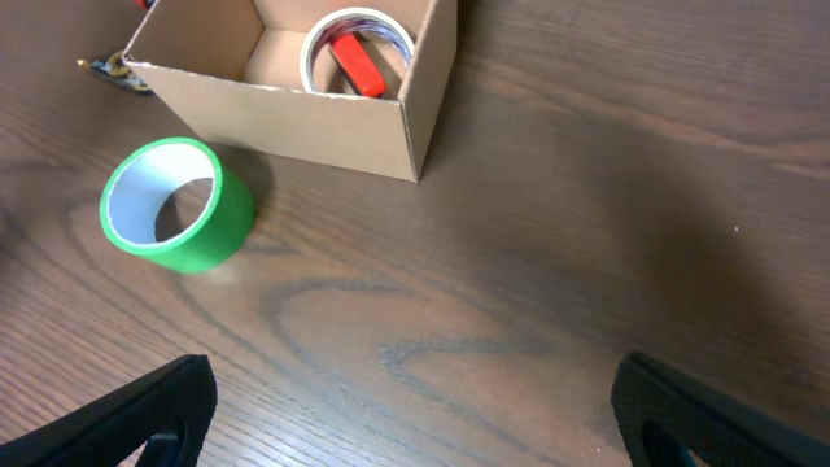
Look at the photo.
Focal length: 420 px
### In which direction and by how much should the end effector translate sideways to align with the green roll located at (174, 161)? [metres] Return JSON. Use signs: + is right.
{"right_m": -0.182}

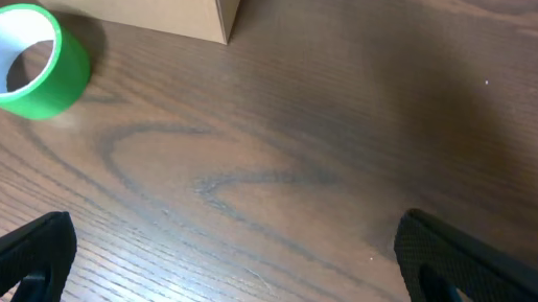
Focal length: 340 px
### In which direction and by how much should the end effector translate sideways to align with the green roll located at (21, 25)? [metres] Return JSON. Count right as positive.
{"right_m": -0.192}

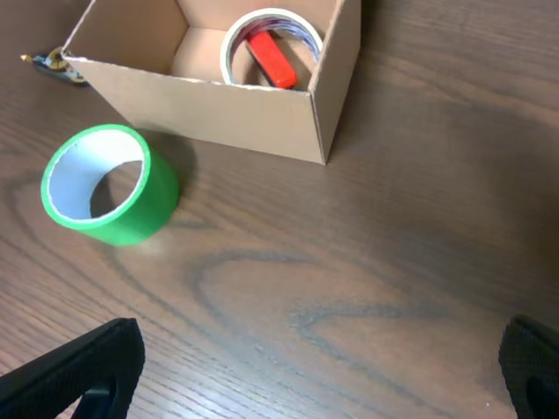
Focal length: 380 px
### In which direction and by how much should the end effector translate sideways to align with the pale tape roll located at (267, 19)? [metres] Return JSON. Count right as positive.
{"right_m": -0.047}

